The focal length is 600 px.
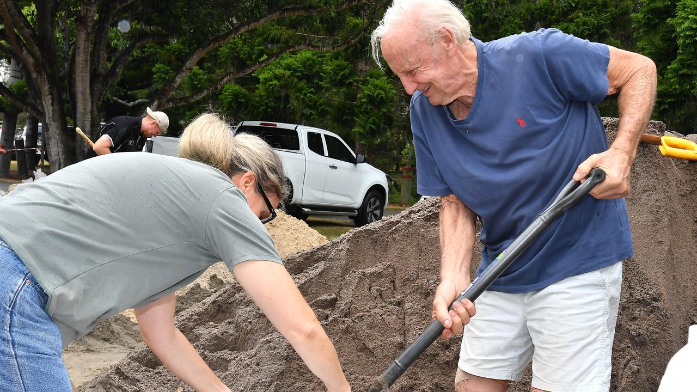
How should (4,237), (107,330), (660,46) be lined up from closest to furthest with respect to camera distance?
1. (4,237)
2. (107,330)
3. (660,46)

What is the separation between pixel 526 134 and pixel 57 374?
1522mm

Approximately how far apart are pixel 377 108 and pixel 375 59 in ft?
33.3

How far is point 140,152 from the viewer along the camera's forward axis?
1.71 meters

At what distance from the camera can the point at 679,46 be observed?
987 cm

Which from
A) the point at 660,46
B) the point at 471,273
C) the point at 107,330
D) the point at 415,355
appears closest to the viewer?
the point at 415,355

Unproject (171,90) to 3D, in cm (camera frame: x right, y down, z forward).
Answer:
(-303, -181, 1035)

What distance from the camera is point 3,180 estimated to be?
16453 mm

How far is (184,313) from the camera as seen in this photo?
4160 millimetres

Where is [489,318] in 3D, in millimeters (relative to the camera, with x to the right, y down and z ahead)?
(500, 435, 2137)

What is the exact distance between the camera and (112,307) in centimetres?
162

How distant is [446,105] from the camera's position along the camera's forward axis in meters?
2.16

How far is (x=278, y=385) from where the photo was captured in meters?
3.15

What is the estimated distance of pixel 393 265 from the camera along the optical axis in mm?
3906

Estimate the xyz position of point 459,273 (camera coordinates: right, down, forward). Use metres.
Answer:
(0.41, 0.29, 2.24)

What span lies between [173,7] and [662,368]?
33.0 feet

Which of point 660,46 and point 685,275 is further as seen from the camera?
point 660,46

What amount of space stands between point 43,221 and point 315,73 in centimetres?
1121

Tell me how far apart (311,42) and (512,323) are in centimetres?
1056

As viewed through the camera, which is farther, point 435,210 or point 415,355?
point 435,210

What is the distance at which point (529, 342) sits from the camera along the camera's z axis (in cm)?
213

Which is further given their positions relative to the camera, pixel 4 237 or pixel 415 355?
pixel 415 355

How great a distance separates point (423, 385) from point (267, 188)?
5.28 feet
